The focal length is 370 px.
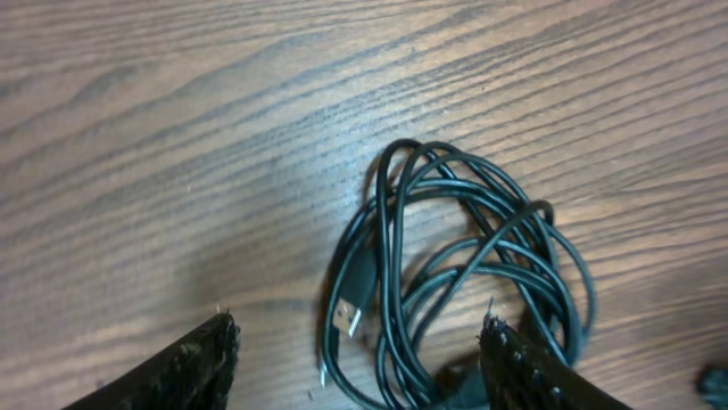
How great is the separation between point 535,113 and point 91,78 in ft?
0.742

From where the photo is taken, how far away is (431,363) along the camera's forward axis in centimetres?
18.8

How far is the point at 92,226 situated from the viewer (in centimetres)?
16.9

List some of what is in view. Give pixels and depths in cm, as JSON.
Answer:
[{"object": "plug", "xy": [348, 310], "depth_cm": 17.4}]

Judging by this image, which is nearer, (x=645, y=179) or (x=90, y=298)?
(x=90, y=298)

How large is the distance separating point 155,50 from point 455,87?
0.152 metres

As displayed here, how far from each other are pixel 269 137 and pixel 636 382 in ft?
0.790

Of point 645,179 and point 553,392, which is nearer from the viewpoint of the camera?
point 553,392

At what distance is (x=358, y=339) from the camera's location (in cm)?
18.4

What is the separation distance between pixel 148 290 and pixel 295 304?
2.67 inches

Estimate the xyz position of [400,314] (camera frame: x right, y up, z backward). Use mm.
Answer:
(16, -49, -165)

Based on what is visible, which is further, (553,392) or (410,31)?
(410,31)

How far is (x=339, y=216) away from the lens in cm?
18.6

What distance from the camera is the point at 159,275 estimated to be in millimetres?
172

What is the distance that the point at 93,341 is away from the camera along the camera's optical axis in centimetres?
16.6

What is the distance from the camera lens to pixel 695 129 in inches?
8.68

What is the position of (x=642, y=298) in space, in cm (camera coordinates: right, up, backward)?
(15.8, -5.3, -20.9)

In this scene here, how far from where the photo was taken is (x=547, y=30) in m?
0.209
